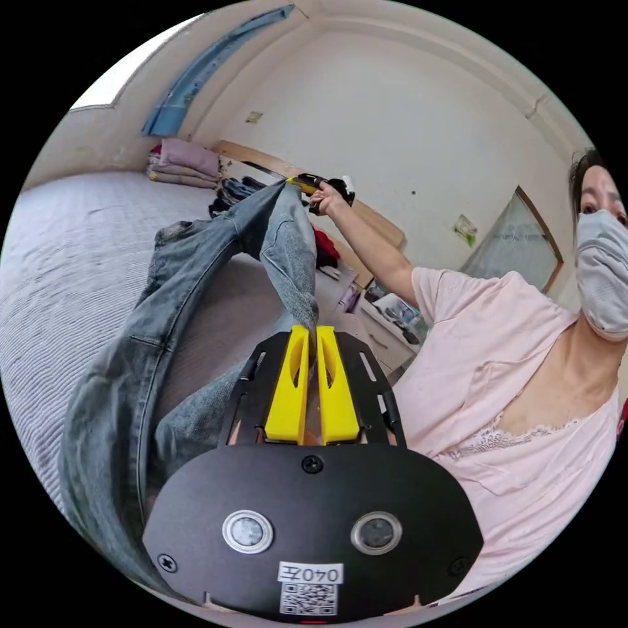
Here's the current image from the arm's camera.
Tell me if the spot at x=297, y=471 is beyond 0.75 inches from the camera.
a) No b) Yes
b
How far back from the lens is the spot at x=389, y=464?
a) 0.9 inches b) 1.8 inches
b
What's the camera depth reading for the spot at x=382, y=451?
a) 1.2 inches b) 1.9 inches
b
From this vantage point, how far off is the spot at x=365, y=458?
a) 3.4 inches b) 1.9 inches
b
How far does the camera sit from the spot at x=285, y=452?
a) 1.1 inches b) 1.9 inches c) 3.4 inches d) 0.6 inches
b
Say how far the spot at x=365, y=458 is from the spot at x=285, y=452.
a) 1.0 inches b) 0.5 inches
a
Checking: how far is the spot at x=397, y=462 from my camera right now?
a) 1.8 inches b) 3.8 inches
a
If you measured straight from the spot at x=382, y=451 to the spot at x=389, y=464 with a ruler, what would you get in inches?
0.2 inches.
